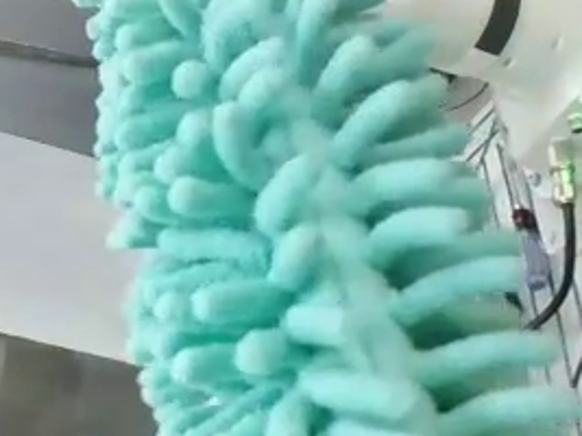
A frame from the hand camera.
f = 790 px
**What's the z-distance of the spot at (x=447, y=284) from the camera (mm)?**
That's 125 millimetres.

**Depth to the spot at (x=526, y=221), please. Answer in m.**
The camera is 0.712 metres from the spot at (x=526, y=221).

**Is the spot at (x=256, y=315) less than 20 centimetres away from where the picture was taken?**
Yes.

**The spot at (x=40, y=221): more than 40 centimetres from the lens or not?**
Yes.

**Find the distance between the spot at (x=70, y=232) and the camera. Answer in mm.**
The depth is 805 millimetres.

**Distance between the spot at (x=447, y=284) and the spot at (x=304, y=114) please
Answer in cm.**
Roughly 4.0 centimetres in a straight line.

